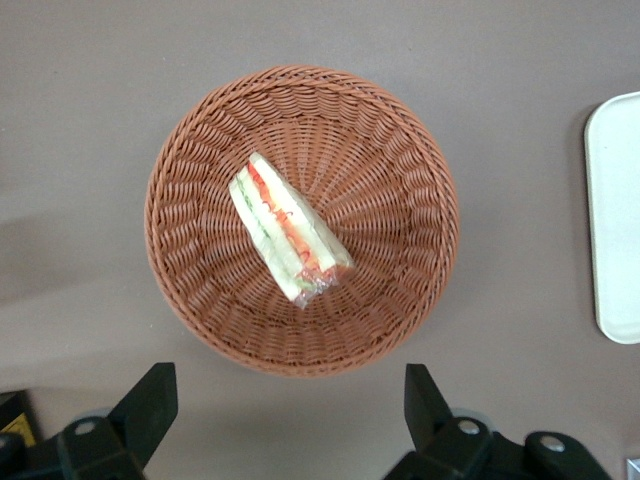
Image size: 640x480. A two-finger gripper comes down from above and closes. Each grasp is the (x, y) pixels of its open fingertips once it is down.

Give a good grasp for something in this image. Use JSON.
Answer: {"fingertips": [[255, 272], [333, 222]]}

